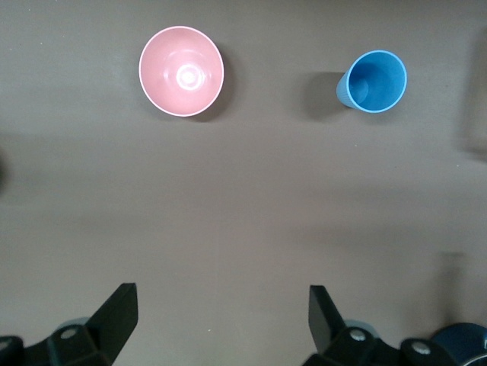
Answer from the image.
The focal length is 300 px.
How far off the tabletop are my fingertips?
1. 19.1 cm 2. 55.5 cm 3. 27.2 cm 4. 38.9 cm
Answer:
4. 38.9 cm
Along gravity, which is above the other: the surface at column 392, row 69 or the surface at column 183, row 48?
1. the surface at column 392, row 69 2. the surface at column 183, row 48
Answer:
1. the surface at column 392, row 69
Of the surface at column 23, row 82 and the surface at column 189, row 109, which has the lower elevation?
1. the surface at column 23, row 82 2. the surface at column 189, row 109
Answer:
1. the surface at column 23, row 82
